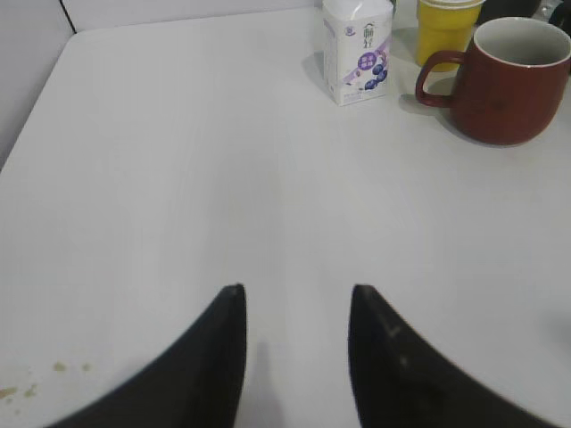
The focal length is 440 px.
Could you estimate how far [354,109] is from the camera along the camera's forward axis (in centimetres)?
45.1

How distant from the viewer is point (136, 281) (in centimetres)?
33.2

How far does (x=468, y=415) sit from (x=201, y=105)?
447 millimetres

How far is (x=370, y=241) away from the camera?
1.113 feet

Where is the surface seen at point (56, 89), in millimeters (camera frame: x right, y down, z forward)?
(-266, -128, 515)

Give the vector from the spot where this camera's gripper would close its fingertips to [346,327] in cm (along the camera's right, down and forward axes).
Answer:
(3.8, 5.0, 17.4)

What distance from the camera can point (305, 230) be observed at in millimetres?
351

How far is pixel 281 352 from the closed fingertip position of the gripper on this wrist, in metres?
0.179

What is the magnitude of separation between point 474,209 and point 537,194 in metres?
0.054

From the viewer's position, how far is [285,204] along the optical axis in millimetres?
371

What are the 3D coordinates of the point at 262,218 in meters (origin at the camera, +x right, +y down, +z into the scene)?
(-0.019, 0.016, 0.362)

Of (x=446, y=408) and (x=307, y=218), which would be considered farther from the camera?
(x=307, y=218)

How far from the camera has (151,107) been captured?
479 mm

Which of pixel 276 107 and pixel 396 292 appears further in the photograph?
pixel 276 107

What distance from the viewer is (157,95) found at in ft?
1.618

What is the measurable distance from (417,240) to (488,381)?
10.7cm

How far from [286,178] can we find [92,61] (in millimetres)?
329

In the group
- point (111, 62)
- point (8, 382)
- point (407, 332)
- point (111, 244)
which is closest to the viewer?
point (407, 332)

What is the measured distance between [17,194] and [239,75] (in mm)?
258

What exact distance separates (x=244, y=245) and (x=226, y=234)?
0.020m

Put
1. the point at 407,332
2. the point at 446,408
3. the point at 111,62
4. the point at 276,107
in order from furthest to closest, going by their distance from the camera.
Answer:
the point at 111,62 > the point at 276,107 > the point at 407,332 > the point at 446,408

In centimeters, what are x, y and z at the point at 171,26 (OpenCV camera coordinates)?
(-15.4, -23.5, 59.9)

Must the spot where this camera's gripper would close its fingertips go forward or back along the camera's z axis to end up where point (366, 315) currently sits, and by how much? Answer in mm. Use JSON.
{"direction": "back", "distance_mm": 22}

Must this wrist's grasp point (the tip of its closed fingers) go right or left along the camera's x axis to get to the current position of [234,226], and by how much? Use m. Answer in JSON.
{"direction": "left", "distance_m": 0.045}

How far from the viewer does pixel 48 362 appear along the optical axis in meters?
0.295

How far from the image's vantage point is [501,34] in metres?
0.387
